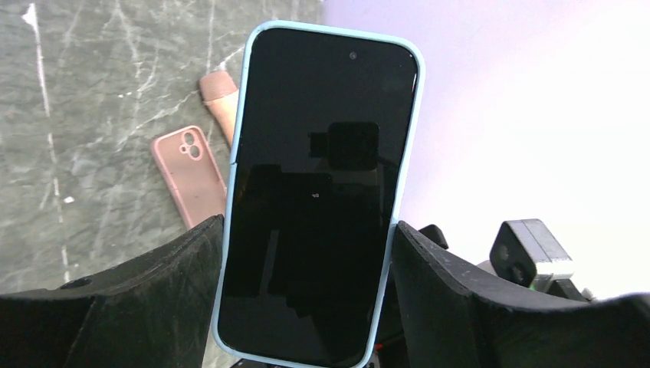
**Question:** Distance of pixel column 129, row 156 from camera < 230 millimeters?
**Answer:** no

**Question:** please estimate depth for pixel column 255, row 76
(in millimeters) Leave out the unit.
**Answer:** 128

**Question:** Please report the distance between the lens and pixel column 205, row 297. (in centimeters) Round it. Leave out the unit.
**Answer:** 12

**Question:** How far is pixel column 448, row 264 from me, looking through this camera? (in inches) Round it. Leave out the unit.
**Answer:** 4

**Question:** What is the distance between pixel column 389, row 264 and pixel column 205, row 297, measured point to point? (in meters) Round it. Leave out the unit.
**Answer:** 0.08

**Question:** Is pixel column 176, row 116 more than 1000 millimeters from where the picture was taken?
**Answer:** no

